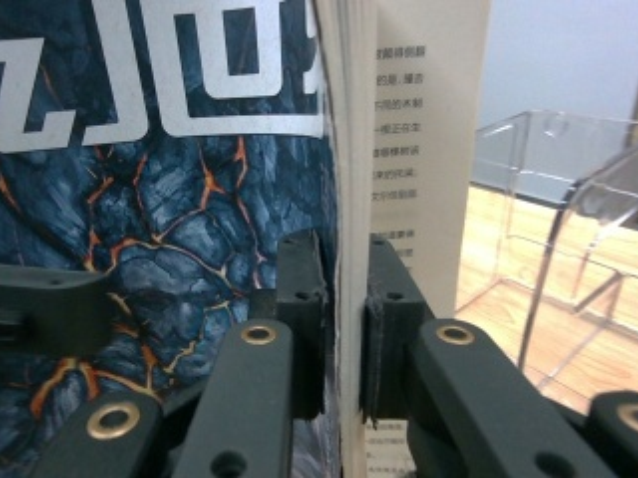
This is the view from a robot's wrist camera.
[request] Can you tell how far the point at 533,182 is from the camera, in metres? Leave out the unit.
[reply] 0.328
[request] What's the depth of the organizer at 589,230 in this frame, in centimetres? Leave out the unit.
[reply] 22.9
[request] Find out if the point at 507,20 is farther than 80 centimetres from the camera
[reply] Yes
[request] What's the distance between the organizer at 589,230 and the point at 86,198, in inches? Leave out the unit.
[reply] 9.2
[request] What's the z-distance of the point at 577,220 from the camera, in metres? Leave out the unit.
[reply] 0.212
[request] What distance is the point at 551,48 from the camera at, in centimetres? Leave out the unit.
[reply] 131.8
